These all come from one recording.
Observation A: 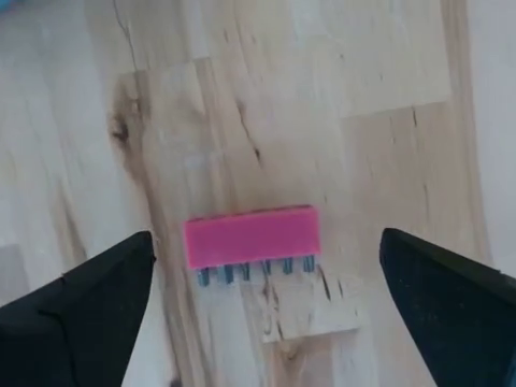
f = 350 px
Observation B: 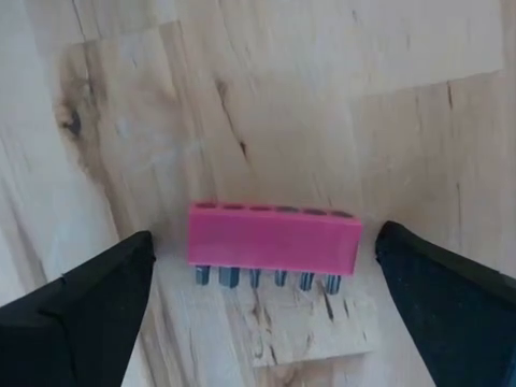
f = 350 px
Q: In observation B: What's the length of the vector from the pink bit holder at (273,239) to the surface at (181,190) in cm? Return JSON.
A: {"result_cm": 3.3}
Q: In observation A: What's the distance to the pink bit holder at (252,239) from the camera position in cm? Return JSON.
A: {"result_cm": 12.1}
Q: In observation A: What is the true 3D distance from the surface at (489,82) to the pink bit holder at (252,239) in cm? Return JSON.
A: {"result_cm": 11.1}
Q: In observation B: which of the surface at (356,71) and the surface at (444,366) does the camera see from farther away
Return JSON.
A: {"result": "surface at (356,71)"}
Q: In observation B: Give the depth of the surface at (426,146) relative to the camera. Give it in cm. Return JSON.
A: {"result_cm": 10.7}
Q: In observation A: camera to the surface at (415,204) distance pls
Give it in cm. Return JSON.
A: {"result_cm": 14.0}
